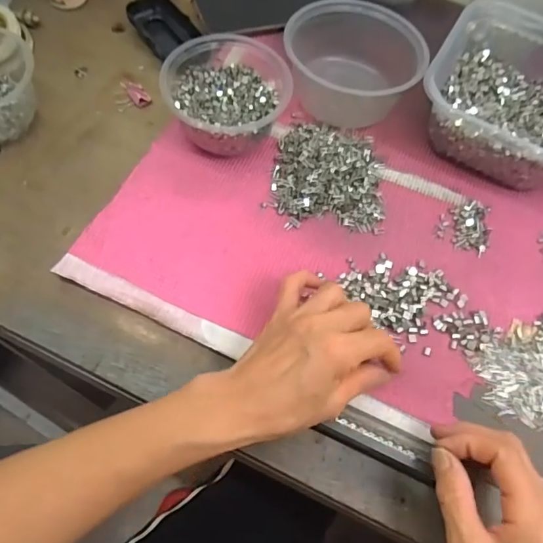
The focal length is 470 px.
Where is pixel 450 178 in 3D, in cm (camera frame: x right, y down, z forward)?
(17.7, -9.2, 46.4)

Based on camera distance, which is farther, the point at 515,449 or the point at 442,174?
the point at 442,174

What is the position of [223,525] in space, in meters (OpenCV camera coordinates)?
(-0.054, 0.283, 0.520)

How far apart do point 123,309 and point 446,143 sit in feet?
1.10

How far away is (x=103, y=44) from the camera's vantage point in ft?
1.73

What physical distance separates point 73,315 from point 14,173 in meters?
0.16

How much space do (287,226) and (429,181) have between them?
0.508 ft

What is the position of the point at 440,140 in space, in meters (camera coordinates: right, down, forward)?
(0.166, -0.128, 0.459)

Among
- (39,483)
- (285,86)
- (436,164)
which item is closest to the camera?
(39,483)

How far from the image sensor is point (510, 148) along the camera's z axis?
419 millimetres

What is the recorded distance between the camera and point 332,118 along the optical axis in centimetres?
47.9

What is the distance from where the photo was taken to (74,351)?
37.2 cm

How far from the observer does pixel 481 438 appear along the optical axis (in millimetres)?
301

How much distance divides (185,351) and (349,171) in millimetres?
223

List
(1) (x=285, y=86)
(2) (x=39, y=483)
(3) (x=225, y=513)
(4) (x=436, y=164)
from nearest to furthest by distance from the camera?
1. (2) (x=39, y=483)
2. (1) (x=285, y=86)
3. (4) (x=436, y=164)
4. (3) (x=225, y=513)

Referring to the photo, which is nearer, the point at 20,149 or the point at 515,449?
the point at 515,449

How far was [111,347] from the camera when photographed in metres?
0.38

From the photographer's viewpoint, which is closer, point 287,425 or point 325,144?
point 287,425

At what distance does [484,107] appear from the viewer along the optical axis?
0.48 metres

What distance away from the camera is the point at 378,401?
364 millimetres

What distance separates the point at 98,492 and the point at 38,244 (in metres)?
0.23

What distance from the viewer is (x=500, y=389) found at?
0.37m

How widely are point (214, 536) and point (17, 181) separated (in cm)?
42.0
